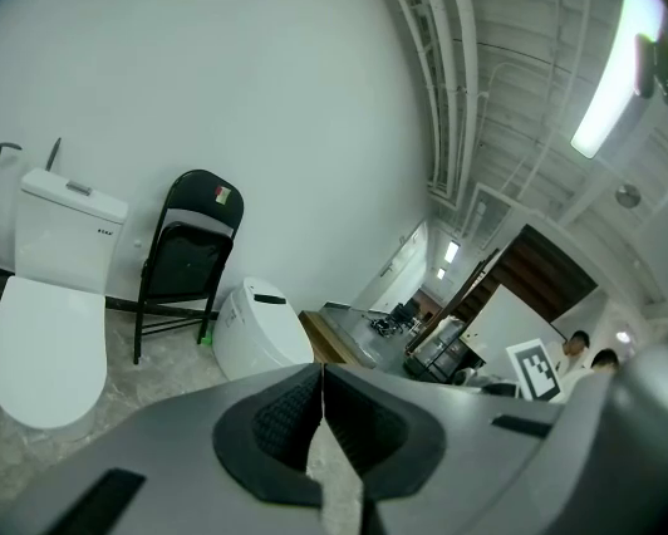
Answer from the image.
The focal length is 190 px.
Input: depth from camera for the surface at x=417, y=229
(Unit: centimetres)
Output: 331.6 centimetres
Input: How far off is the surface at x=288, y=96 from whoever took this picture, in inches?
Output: 30.4 inches
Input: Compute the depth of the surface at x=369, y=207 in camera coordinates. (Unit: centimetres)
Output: 191.2 centimetres
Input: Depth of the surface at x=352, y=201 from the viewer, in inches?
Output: 65.4 inches
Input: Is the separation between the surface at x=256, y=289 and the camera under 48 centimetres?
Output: nope
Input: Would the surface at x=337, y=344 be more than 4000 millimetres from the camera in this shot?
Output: nope
